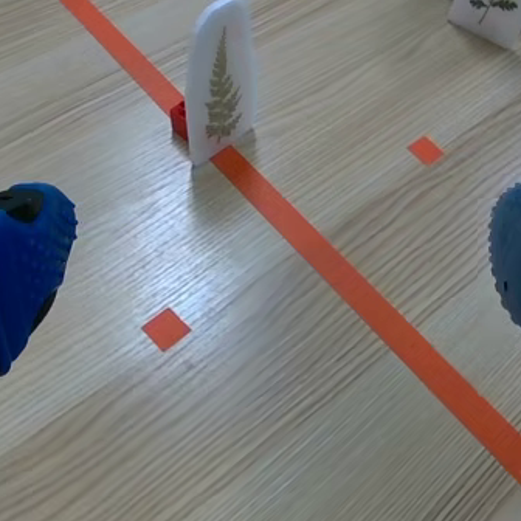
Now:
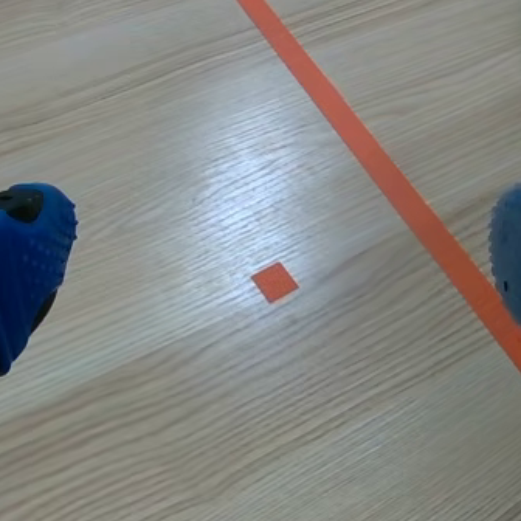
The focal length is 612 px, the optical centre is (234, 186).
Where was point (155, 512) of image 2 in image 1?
out of view
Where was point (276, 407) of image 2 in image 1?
[181, 460]
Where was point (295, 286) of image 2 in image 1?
[187, 329]
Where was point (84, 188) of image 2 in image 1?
out of view
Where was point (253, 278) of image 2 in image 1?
[143, 328]
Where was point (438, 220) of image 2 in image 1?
[322, 238]
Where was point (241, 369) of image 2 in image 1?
[140, 427]
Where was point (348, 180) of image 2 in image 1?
[229, 212]
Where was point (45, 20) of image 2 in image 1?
out of view
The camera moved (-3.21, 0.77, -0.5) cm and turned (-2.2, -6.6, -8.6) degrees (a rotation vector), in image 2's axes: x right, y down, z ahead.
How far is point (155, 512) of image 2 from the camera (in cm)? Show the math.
Match in image 1: out of view, so can't triangulate
Depth ~ 28.4 cm
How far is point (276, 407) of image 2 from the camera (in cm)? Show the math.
Match in image 1: (181, 460)
Lens distortion: small
Without the rotation = (181, 460) rotated by (2.2, 6.6, 8.6) degrees = (214, 425)
Disparity in x = 214 - 276 = -62 px
Pixels from centre = 214 - 234 = -20 px
Depth = (focal length * move right - pixels from centre * move ahead) / disparity = (612 * (-3.21) - (-20) * (-0.5)) / (-62) = (-1964.52 - 10) / (-62) = -1974.52 / (-62) = 31.8 cm
